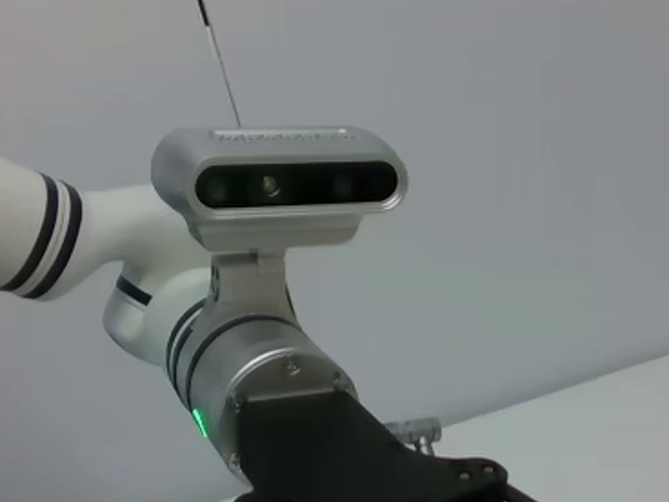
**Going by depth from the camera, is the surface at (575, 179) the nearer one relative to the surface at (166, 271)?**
nope

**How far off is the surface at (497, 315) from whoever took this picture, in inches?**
34.7 inches

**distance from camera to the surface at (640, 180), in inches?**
34.8 inches

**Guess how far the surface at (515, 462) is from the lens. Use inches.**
29.4 inches

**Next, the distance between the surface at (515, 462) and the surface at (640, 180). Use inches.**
10.7 inches

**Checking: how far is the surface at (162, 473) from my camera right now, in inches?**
33.8 inches

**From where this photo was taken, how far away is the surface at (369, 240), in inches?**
33.9 inches

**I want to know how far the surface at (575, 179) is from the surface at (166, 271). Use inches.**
18.3 inches

